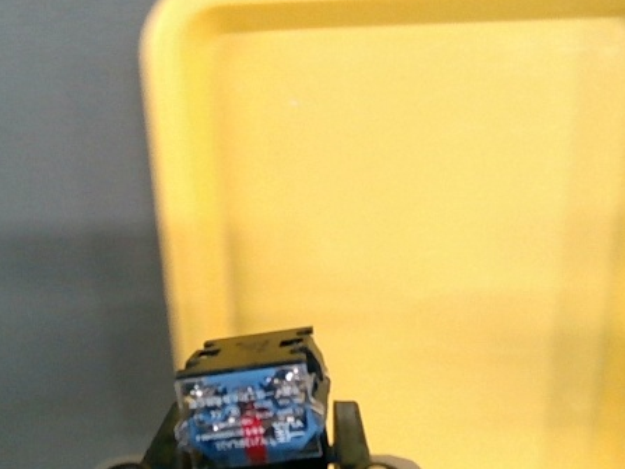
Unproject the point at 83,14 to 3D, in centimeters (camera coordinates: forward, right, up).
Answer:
(27.2, -11.7, 11.2)

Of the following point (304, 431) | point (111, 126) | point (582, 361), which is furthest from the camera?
point (582, 361)

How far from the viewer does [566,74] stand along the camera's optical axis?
283 mm

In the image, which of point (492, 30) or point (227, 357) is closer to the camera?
point (227, 357)

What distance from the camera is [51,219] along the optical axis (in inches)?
11.69

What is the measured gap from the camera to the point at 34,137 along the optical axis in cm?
28.6

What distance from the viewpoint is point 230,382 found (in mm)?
124

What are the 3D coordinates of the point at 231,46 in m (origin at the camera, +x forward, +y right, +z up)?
(0.272, -0.041, 0.094)

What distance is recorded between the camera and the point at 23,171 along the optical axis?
0.951ft

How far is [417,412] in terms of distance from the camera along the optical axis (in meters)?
0.330

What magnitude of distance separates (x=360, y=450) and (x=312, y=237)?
0.586ft

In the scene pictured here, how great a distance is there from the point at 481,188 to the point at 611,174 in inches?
2.74

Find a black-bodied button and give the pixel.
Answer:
(253,417)

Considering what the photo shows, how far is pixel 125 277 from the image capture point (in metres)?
0.307

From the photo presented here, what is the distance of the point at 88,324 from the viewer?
1.028 ft

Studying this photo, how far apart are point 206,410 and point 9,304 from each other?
9.42 inches

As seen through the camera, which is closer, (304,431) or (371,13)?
(304,431)

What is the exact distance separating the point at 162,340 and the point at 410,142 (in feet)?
0.596
